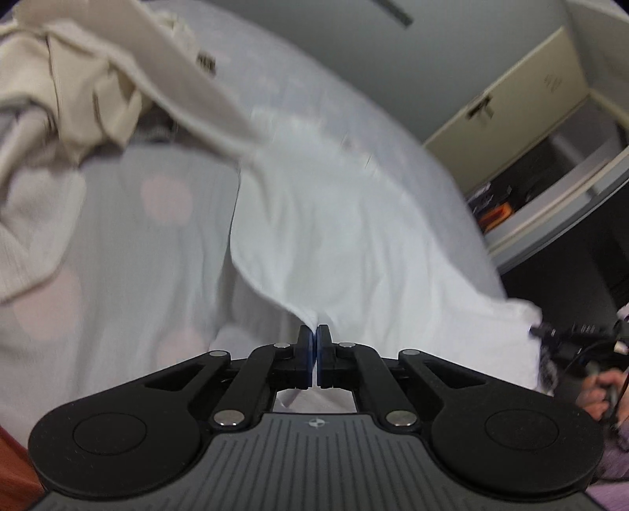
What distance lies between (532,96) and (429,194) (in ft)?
6.328

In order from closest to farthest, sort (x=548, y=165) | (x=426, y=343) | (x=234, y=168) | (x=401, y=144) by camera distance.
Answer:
(x=234, y=168) < (x=426, y=343) < (x=401, y=144) < (x=548, y=165)

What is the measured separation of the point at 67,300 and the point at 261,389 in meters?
0.222

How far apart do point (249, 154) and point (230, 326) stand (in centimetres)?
26.0

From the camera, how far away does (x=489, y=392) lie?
6.3 centimetres

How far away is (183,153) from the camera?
0.347 metres

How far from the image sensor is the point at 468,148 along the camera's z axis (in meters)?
2.128

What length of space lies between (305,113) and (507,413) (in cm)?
72.7

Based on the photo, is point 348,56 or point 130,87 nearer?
point 130,87

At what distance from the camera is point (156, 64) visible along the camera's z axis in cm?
26.4

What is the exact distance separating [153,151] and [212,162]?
0.087m

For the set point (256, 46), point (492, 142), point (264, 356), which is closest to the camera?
point (264, 356)

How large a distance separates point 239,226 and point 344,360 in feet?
0.906

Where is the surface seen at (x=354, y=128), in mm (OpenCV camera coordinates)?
(116, -402, 823)

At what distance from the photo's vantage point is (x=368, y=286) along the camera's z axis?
0.448 metres

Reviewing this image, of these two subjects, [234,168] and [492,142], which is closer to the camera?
[234,168]

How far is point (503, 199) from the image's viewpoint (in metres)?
3.613

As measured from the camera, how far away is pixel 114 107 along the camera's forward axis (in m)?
0.238

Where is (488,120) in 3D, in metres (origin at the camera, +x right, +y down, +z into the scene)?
(1.412, -1.158, 1.906)

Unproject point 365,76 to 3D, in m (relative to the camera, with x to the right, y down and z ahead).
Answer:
(0.337, -1.270, 1.711)

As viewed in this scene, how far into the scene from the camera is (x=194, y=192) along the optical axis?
329 mm

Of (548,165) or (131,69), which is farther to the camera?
(548,165)

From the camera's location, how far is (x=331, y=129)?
0.701 m
